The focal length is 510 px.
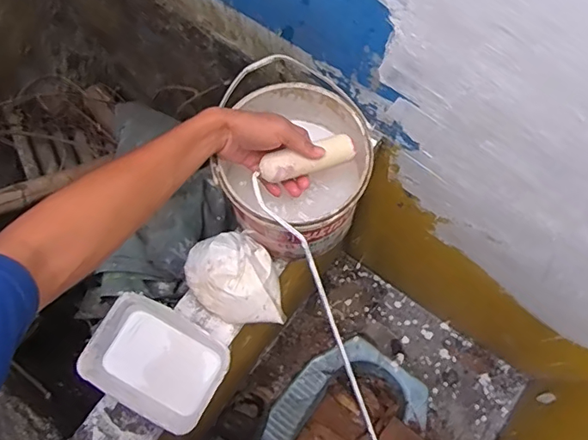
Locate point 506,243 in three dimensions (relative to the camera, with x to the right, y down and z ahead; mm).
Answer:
(353, 39, 845)

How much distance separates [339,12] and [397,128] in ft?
0.67

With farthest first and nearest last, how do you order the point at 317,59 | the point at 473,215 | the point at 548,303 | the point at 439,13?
the point at 548,303, the point at 473,215, the point at 317,59, the point at 439,13

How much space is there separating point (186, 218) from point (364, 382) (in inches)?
28.69

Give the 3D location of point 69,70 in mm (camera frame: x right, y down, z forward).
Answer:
(-610, -405, 1382)

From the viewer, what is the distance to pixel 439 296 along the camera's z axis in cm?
142.4

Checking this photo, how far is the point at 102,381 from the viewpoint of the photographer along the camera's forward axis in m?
0.66

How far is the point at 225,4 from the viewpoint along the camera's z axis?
76.6 centimetres

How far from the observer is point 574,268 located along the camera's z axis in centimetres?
78.0

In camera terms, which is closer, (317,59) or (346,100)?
(346,100)

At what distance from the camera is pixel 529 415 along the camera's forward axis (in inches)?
49.35

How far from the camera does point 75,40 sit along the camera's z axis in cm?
131.3

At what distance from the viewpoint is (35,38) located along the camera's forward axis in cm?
118.9

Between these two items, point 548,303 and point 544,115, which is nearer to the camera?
point 544,115

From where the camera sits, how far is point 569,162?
578mm

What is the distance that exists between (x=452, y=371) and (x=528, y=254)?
66.9cm

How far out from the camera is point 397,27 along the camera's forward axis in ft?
1.88

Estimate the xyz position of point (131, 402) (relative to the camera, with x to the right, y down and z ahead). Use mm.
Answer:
(-208, 233, 650)

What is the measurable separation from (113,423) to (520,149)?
2.087ft

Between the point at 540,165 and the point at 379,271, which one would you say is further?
the point at 379,271

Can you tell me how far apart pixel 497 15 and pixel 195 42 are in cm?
60.9

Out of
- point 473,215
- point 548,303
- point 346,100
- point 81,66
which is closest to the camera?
point 346,100

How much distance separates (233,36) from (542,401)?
1.10m
